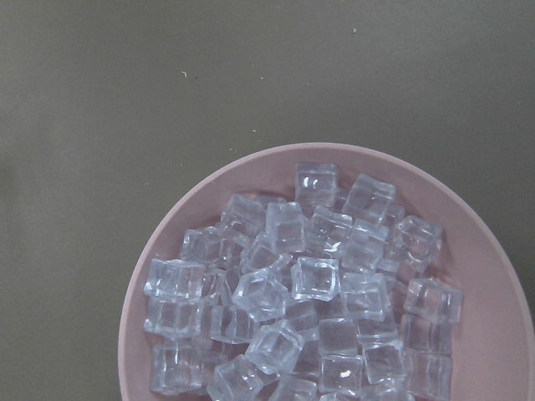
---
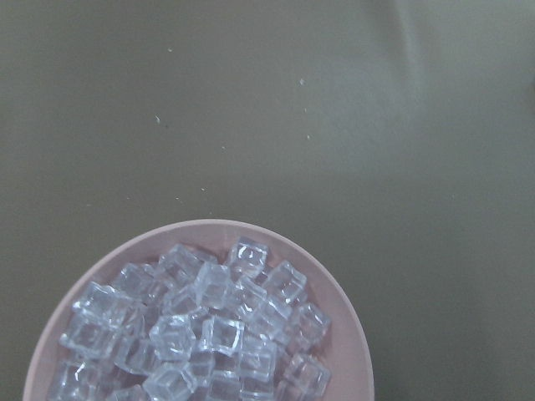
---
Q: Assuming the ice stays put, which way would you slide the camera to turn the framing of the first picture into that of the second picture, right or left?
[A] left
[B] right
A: B
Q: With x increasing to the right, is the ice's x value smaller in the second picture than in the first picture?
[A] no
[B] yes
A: B
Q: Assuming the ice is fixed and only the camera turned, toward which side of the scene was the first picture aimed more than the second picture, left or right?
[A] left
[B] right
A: A
